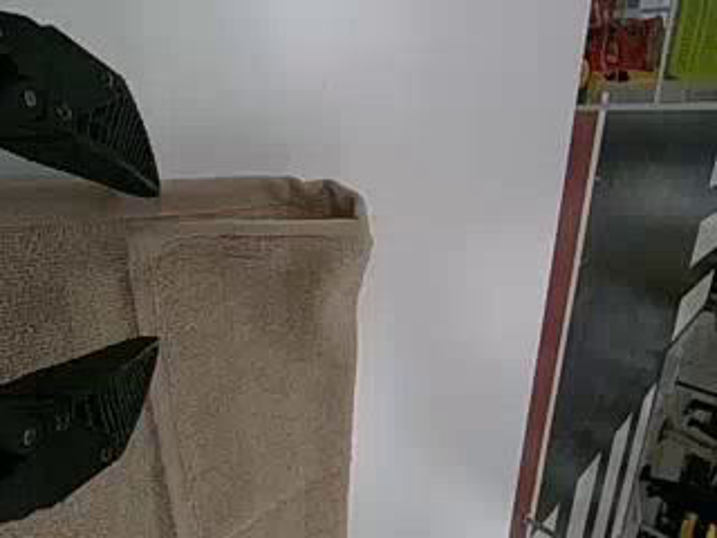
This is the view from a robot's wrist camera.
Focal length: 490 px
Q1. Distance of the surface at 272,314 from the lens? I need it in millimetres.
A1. Maybe 258 millimetres.

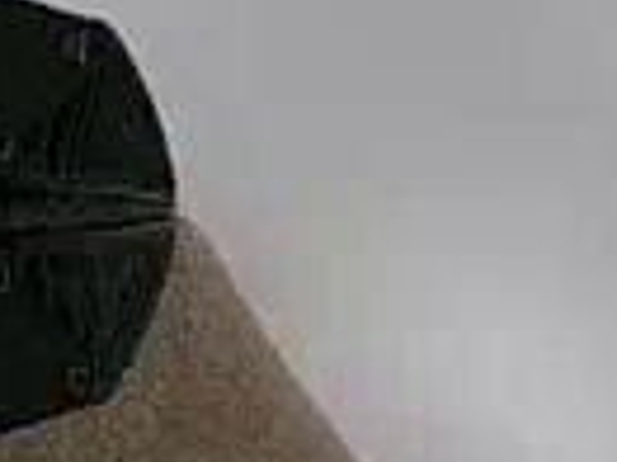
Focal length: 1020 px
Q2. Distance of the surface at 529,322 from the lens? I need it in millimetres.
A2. Maybe 356 millimetres.

